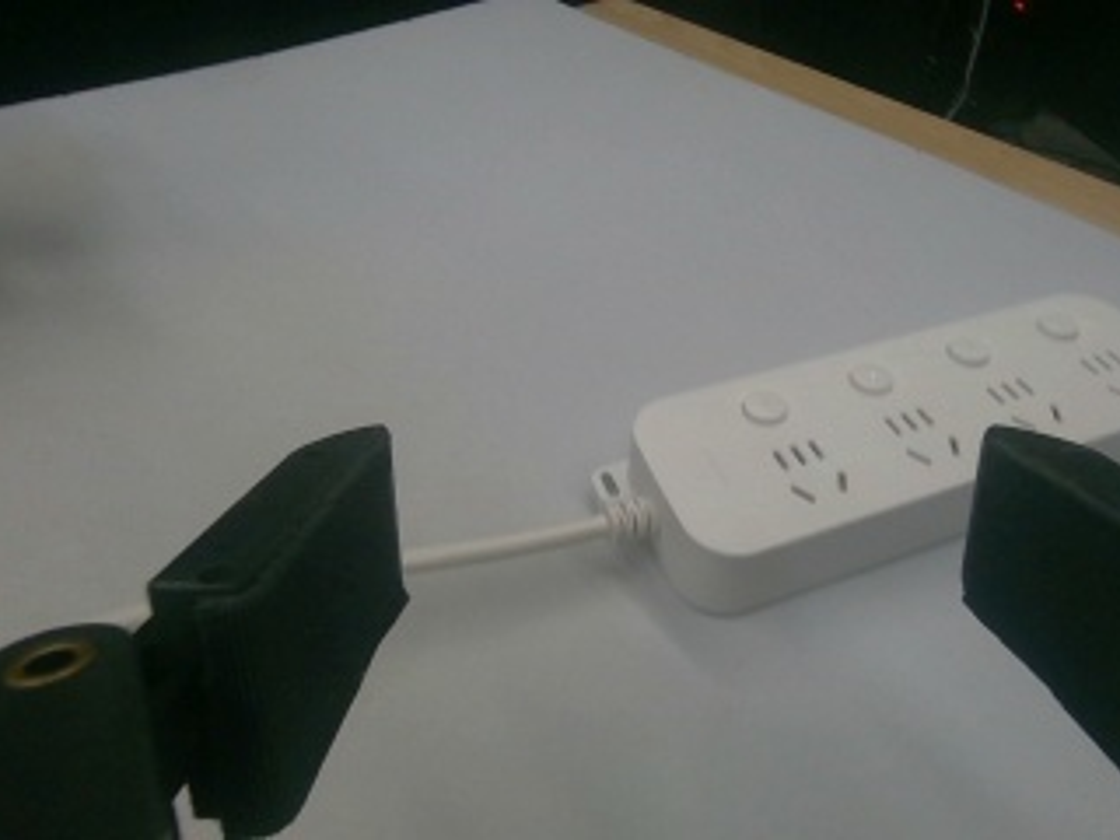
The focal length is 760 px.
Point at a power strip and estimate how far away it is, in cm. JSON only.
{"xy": [803, 463], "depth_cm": 23.3}
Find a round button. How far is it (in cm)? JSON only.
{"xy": [873, 383], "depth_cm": 25.9}
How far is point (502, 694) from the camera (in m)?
0.213
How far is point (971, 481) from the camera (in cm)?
23.0
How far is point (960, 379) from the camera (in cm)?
26.2
